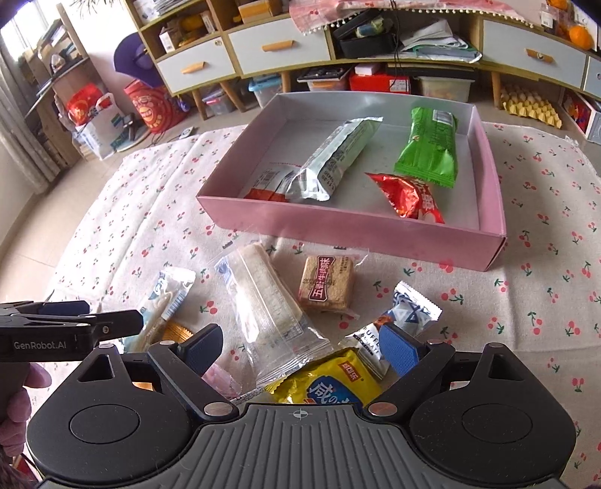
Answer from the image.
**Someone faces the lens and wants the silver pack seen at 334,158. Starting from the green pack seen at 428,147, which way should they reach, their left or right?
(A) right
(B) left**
(A)

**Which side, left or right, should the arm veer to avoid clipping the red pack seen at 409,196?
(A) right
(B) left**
(B)

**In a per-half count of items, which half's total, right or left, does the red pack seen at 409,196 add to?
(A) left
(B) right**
(B)

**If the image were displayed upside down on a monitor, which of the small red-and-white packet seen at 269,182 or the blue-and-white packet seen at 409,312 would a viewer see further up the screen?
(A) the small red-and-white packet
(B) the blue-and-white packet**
(B)

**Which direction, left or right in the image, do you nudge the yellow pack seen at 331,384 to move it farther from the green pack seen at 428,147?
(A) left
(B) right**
(A)

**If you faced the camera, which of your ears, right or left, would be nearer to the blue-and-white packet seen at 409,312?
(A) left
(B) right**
(A)

